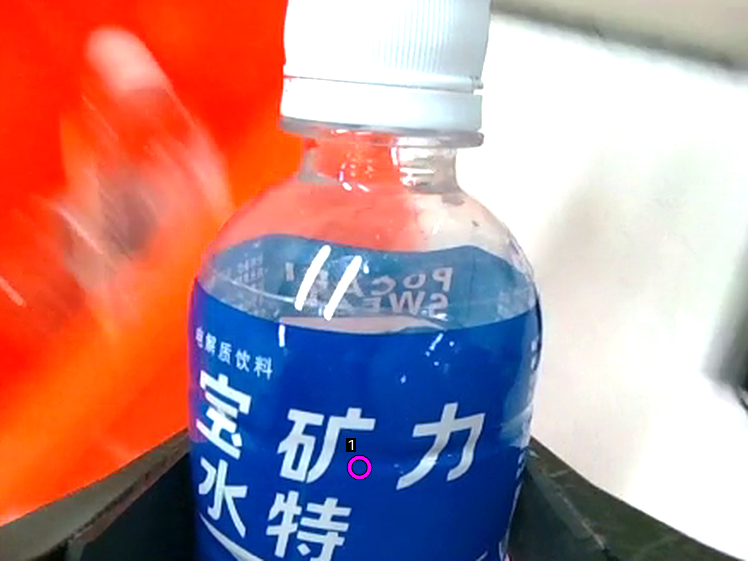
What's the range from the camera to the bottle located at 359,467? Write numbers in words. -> ten centimetres
